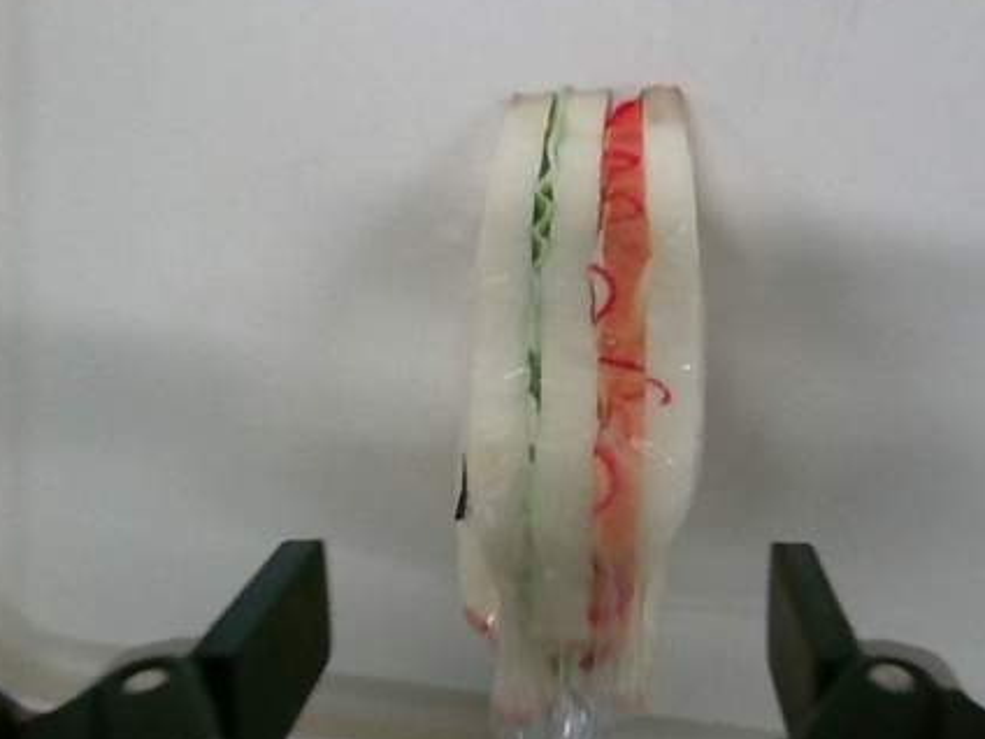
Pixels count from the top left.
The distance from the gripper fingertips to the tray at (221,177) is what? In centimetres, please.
Close to 15.1 cm.

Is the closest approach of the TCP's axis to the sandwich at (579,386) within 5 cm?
Yes.

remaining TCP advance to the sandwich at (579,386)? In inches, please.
Roughly 1.0 in ahead of the tips.

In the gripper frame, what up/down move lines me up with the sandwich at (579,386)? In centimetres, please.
Shift 2.7 cm up.

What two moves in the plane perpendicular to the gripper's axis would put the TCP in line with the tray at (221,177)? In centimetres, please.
It's 9.7 cm left and 6.5 cm up.

